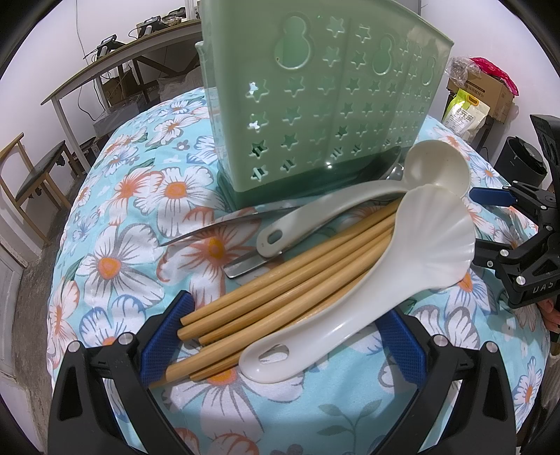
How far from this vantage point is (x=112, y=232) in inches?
4.70

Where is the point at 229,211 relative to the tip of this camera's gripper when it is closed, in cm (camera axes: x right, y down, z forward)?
(-3.4, -5.1, 0.5)

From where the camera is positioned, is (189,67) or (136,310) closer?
(136,310)

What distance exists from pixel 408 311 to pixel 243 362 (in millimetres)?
85

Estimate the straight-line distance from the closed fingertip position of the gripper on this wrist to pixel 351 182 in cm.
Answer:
9.8

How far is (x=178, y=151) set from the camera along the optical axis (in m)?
0.185

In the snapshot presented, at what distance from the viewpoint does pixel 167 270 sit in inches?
4.46

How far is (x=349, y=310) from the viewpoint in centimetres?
8.7

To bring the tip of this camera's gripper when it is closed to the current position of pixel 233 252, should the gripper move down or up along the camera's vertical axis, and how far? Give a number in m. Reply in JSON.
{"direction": "up", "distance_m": 0.026}

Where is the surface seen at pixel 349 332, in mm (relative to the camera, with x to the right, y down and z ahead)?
(29, 41, 83)

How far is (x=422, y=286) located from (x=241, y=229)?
0.107m

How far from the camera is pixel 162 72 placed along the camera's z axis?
1165mm

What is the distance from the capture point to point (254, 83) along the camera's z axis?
0.077 m

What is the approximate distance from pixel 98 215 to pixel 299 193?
171 millimetres

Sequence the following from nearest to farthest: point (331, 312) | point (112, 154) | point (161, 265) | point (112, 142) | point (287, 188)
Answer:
1. point (331, 312)
2. point (161, 265)
3. point (287, 188)
4. point (112, 154)
5. point (112, 142)

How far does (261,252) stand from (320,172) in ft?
0.233

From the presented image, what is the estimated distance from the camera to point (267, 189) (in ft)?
0.436

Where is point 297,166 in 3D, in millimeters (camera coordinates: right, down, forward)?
(10, -44, 128)

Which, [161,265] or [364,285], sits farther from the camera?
[161,265]

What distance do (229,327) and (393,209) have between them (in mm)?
111

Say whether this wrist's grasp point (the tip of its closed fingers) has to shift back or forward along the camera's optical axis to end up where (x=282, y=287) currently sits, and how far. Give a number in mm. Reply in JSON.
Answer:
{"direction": "back", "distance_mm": 37}

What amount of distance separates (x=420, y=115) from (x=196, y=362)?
0.237 m

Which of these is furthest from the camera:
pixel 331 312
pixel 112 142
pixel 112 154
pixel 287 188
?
pixel 112 142

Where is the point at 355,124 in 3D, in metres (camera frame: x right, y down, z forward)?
(0.049, -0.074, 0.122)

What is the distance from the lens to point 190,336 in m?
0.084

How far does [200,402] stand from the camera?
71 mm

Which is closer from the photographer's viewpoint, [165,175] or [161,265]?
[161,265]
